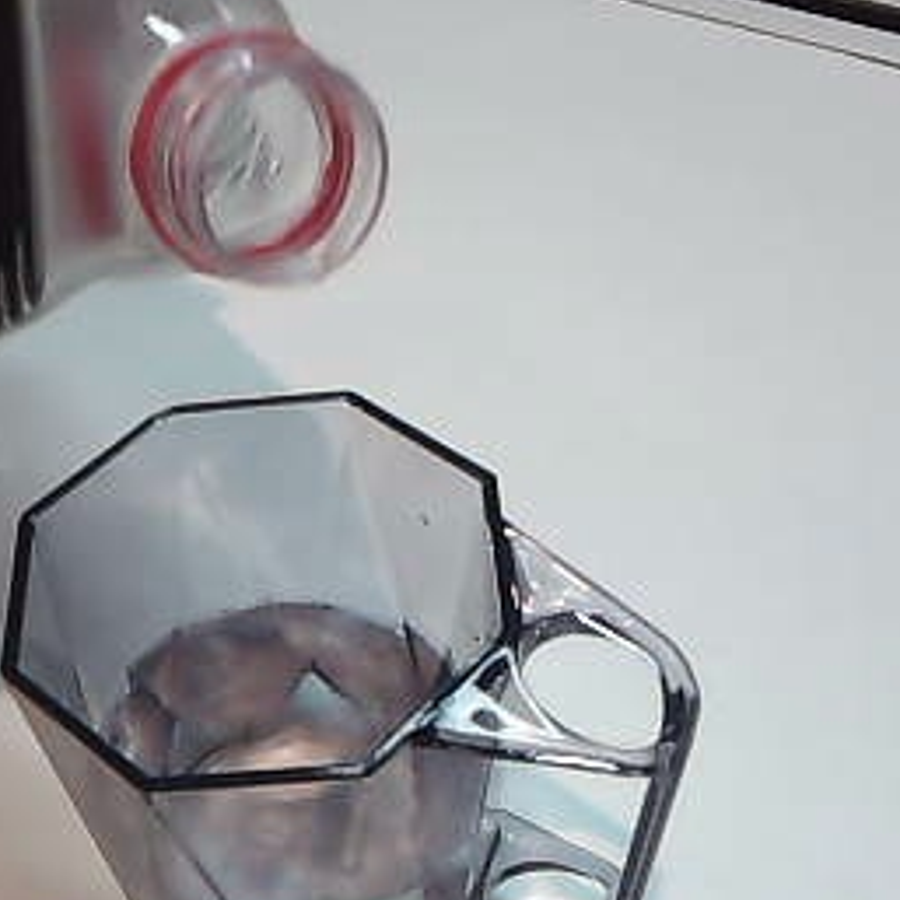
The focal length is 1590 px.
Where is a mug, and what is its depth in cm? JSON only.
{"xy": [281, 611], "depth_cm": 29.6}
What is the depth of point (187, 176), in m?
0.208
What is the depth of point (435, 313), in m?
0.428
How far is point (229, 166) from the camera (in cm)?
20.9
